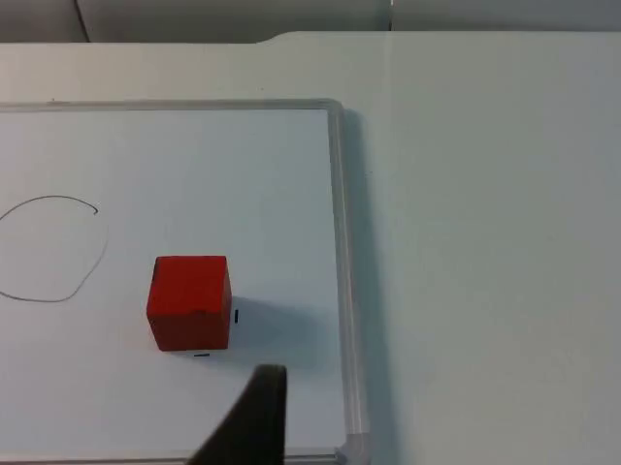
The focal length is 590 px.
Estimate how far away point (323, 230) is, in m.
0.509
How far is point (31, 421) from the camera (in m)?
0.396
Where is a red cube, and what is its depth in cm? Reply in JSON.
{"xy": [188, 307], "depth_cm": 38.8}
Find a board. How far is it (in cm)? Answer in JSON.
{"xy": [238, 181], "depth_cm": 54.9}
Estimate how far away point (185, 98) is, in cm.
64.9
